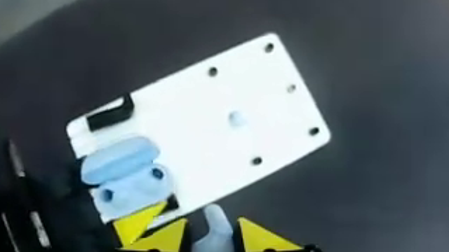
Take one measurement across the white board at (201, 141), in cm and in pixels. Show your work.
Real size ≈ 16.1 cm
Endpoints: (171, 74), (226, 195)
Size in pixels = √((226 - 171)² + (195 - 74)²) = 133 px
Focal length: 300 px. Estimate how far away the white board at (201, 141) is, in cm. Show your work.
Depth = focal length · real size / size in pixels = 300 · 16.1 / 133 = 36.3 cm
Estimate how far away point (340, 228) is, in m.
0.338
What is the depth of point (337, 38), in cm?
39.0
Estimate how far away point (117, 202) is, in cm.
16.6
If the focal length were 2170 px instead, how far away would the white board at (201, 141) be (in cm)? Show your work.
Depth = focal length · real size / size in pixels = 2170 · 16.1 / 133 = 262.7 cm
